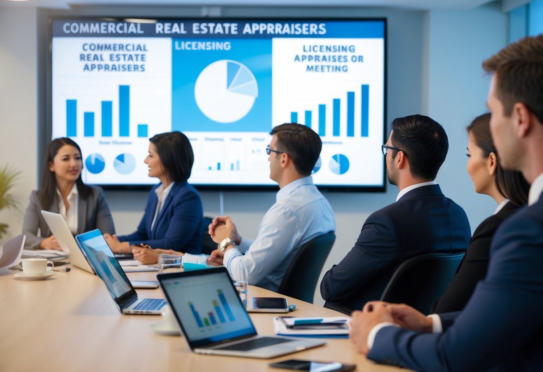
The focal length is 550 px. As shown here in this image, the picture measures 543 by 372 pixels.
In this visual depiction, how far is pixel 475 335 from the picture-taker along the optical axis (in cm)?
103

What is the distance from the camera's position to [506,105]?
42.7 inches

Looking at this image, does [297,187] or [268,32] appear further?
[268,32]

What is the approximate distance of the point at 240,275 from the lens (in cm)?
247

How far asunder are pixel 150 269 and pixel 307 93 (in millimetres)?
2560

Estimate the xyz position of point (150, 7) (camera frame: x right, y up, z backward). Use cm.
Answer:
(-108, 159, -493)

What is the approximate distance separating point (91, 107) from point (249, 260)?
9.60ft

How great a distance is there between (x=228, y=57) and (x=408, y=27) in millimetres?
1639

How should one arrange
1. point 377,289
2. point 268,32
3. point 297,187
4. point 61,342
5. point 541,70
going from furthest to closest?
point 268,32 → point 297,187 → point 377,289 → point 61,342 → point 541,70

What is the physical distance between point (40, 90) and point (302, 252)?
3.45 meters

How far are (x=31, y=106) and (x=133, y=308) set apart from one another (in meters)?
3.59

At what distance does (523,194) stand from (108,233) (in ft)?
9.59

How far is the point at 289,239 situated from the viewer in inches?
101

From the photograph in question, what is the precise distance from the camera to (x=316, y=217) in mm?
2650

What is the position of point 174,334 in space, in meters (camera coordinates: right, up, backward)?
(-0.26, -0.40, -1.50)

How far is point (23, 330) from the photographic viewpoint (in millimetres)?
1566

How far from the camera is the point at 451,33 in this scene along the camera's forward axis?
488 cm

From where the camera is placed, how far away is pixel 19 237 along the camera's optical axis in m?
2.65

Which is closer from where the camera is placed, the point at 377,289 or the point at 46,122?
the point at 377,289

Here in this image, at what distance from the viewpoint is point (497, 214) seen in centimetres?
159

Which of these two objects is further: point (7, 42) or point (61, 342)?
point (7, 42)

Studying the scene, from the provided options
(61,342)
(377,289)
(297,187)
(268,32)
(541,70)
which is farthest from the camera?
(268,32)

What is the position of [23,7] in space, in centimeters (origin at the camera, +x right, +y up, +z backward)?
(-213, 154, -477)
